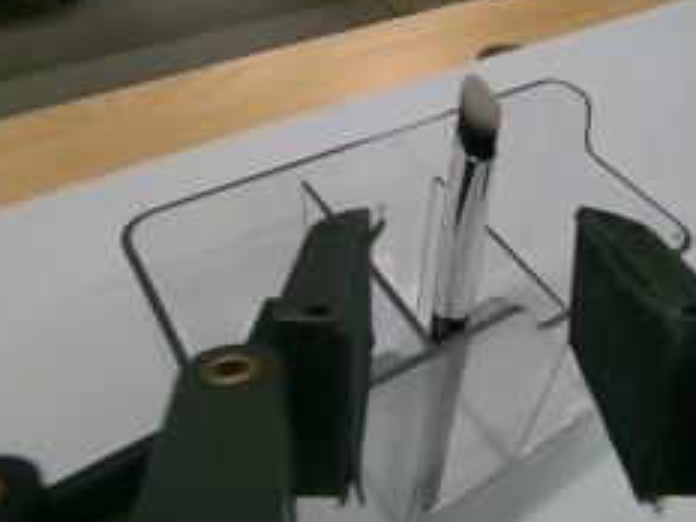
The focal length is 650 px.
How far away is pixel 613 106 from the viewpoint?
0.349m

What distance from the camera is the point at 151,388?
9.09 inches

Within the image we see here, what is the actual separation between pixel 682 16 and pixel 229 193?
408 millimetres

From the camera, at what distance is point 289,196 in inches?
6.21

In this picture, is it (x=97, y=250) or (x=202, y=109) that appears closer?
(x=97, y=250)

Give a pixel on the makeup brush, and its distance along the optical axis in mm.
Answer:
(460, 217), 94 mm

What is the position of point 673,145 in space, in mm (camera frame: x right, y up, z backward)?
(172, 61, -326)

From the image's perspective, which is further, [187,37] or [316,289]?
[187,37]

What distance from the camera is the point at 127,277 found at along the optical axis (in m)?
0.262

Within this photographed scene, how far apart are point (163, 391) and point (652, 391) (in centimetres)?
18.6

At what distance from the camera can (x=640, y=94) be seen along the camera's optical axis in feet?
1.176

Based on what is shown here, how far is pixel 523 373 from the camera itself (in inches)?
6.09

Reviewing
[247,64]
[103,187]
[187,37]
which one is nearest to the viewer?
[103,187]

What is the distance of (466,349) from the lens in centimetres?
12.6

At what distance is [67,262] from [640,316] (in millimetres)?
240

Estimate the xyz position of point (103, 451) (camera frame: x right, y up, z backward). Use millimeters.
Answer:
(-76, -60, -216)

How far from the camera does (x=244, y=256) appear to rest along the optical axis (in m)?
0.158

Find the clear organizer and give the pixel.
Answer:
[220,238]

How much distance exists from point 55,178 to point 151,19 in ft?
4.717
